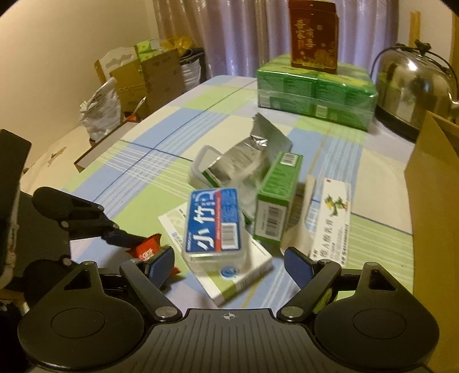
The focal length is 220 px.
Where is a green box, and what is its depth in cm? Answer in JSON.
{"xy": [276, 193], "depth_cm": 17.7}
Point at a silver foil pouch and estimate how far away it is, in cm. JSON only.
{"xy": [243, 167], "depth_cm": 24.6}
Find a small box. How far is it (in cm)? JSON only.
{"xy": [316, 40], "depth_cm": 32.4}
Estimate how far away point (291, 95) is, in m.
0.40
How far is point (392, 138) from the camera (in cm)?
34.5
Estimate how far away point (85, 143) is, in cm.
102.8
